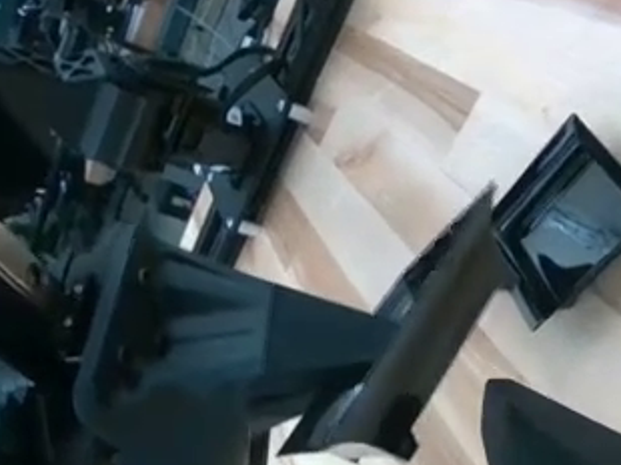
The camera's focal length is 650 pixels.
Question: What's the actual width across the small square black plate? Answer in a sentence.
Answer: A grasp on the small square black plate requires a jaw opening of about 57 mm.

